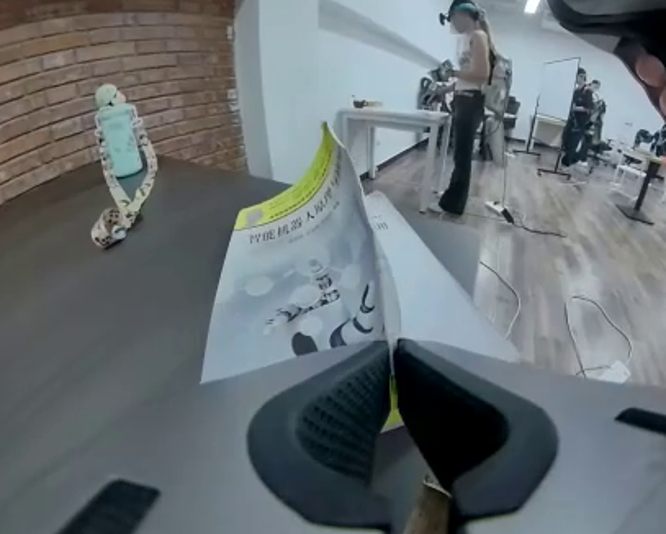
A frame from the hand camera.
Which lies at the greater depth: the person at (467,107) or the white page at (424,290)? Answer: the person
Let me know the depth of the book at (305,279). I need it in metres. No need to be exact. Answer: 0.20 m
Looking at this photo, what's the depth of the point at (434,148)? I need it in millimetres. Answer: 1644 mm
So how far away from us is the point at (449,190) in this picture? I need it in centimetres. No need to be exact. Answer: 188 cm
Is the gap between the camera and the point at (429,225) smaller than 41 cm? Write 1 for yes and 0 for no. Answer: 1
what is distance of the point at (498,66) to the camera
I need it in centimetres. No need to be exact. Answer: 111 cm
